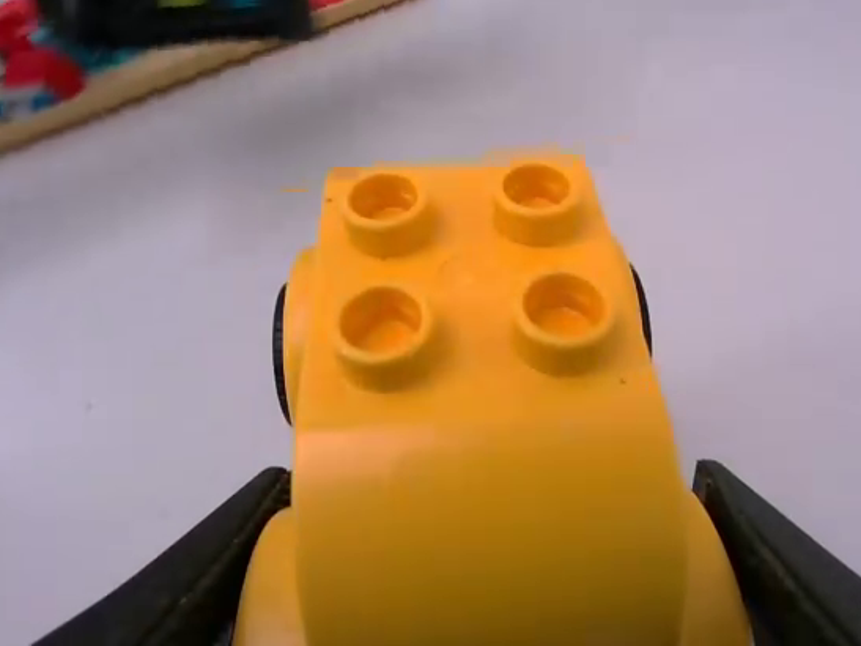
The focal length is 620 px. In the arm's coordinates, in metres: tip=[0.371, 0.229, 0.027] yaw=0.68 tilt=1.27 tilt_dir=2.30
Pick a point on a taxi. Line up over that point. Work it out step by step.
Taxi: pixel (485, 410)
Going straight down, the gripper lands at: (491, 501)
Error right in the image ≈ 0.005 m
Error up in the image ≈ -0.009 m, after correcting for the viewing angle (in raw pixels, the point is above the landing spot)
Image right, in the arm's axes = (cos(yaw), sin(yaw)) = (cos(0.68), sin(0.68)) = (0.778, 0.629)
Image up, in the arm's axes = (-sin(yaw), cos(yaw)) = (-0.629, 0.778)
Move = error right × image right + error up × image up = 0.005 × (0.778, 0.629) + (-0.009) × (-0.629, 0.778) = (0.010, -0.004) m
Goal = tip + move = (0.371, 0.229) + (0.010, -0.004) = (0.381, 0.225) m
Length of the move = √(0.010² + (-0.004)²) = 0.011 m
Lined up to begin with (within 0.02 m)? 0.011 < 0.02, so yes
